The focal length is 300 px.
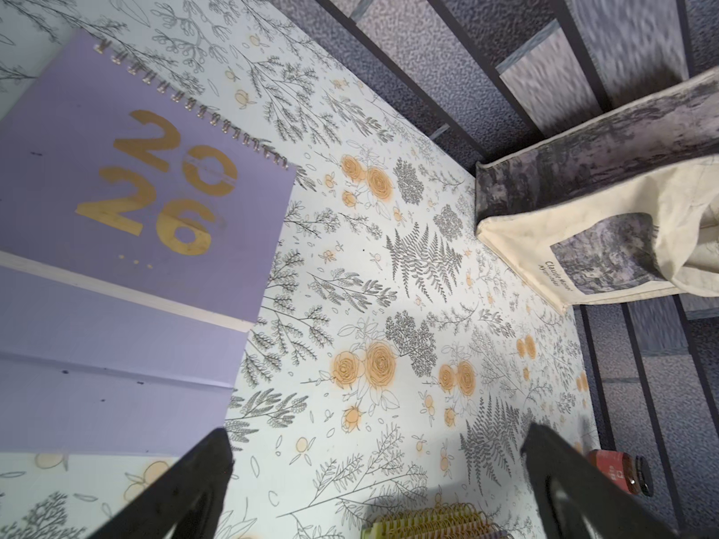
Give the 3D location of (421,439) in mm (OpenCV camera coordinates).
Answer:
(64, 163, 307)

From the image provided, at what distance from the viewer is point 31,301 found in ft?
0.527

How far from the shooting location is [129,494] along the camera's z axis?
0.168 metres

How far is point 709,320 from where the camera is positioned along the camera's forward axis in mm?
577

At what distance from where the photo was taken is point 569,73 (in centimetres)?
40.5

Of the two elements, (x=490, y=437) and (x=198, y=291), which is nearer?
(x=198, y=291)

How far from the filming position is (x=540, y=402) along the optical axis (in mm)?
497

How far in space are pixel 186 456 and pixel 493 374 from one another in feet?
1.395

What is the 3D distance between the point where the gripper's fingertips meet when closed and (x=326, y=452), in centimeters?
17.1

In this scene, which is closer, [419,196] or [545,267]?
[419,196]

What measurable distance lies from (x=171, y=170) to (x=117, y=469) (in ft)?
0.548

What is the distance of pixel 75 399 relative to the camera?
16.4cm

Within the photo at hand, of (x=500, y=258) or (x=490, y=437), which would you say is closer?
(x=490, y=437)

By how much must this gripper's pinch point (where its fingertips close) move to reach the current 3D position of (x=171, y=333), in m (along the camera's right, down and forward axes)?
(-0.121, -0.013, 0.099)

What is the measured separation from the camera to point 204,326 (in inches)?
8.06

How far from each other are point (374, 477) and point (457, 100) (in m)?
0.467

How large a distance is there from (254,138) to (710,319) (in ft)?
2.913

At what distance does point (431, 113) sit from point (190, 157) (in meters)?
0.374

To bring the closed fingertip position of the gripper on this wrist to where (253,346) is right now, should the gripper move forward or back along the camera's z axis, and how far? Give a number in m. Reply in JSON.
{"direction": "forward", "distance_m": 0.133}

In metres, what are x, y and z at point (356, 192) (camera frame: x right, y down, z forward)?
(-0.002, -0.080, 0.335)

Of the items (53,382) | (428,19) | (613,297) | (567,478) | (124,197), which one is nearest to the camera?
(567,478)

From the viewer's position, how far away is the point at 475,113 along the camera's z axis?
1.533 feet

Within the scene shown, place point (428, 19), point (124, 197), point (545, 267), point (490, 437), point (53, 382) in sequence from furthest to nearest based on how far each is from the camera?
point (545, 267)
point (490, 437)
point (428, 19)
point (124, 197)
point (53, 382)

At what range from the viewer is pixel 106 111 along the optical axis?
0.197 meters

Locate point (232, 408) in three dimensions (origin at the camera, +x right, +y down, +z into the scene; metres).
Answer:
(-0.085, 0.088, 0.210)

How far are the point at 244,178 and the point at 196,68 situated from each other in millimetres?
97

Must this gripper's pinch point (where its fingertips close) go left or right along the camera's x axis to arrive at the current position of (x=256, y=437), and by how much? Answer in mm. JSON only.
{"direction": "left", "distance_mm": 76}
